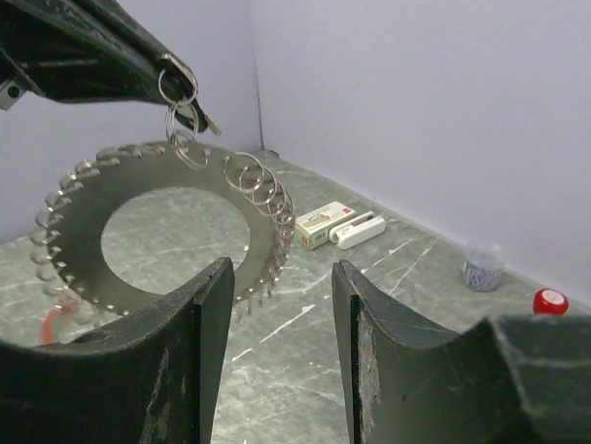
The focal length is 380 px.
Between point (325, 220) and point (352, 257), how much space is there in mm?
82

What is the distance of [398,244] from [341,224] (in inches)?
4.12

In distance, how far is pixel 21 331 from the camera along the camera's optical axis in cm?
53.8

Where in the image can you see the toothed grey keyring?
[77,198]

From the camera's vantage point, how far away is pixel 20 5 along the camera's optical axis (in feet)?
0.508

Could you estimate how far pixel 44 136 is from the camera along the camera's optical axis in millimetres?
704

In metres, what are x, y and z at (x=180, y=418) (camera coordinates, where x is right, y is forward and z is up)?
(-0.026, 0.085, -0.044)

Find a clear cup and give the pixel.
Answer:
[480, 268]

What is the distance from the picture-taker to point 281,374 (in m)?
0.468

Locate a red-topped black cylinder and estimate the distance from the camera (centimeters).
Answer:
[550, 301], 45.1 centimeters

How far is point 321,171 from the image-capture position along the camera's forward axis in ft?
2.978

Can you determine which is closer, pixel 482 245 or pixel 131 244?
pixel 482 245

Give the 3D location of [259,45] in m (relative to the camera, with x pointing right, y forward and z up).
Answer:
(-0.087, 0.902, 0.420)

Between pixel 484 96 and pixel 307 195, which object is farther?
pixel 307 195

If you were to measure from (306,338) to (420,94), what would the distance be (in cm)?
43.3

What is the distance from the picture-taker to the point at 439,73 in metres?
0.594

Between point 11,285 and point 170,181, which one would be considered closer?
point 170,181

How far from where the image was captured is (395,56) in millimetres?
641

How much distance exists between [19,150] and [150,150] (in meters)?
0.670

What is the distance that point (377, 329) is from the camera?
0.078 metres
